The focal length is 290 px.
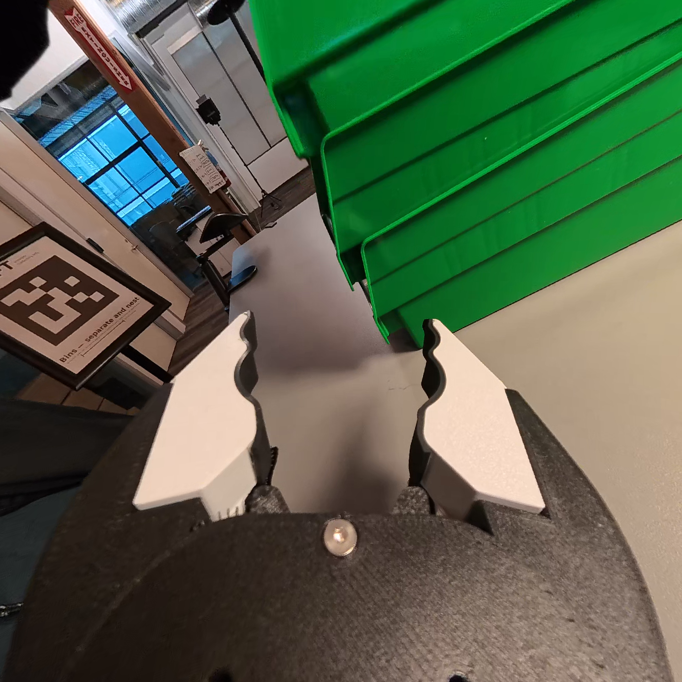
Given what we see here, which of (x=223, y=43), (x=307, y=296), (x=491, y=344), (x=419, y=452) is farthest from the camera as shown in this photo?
(x=223, y=43)

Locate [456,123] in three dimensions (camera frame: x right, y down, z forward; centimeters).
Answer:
(5.0, -9.3, 12.3)

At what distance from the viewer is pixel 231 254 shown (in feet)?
12.598

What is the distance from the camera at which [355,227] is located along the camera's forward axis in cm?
14.4

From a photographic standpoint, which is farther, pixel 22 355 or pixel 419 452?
pixel 22 355

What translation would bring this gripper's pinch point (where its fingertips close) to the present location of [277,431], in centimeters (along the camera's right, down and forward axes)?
(-5.1, 8.9, 8.3)

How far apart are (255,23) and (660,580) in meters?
0.227

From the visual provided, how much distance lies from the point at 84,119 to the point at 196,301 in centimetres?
293.3

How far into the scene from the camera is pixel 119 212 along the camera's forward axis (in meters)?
4.218

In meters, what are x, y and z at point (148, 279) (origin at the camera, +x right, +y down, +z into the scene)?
(-2.305, -0.739, 3.429)

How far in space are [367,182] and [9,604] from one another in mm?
328

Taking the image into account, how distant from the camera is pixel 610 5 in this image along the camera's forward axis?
10.9 cm

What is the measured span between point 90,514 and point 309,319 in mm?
282

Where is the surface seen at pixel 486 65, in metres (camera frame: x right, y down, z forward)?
(0.058, -0.109, 0.113)

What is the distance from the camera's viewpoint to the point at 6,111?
2.882 meters

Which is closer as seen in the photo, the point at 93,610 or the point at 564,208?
the point at 93,610

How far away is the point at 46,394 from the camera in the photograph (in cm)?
154.1

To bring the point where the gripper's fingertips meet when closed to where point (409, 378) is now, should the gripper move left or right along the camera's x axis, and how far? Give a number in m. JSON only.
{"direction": "right", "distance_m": 0.050}

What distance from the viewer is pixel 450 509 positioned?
0.067 meters

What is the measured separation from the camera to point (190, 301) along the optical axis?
407.8 centimetres

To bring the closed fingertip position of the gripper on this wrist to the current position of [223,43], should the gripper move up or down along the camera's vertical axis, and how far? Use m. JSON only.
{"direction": "up", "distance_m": 4.510}

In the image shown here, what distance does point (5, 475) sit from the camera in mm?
202

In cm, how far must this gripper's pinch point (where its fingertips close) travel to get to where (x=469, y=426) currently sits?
9.2

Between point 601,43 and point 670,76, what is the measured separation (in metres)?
0.043

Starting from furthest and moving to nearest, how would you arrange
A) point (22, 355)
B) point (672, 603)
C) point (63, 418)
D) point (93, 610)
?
point (22, 355), point (63, 418), point (672, 603), point (93, 610)

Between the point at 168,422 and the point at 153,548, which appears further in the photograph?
the point at 168,422

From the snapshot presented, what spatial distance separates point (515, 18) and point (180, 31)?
641.5 centimetres
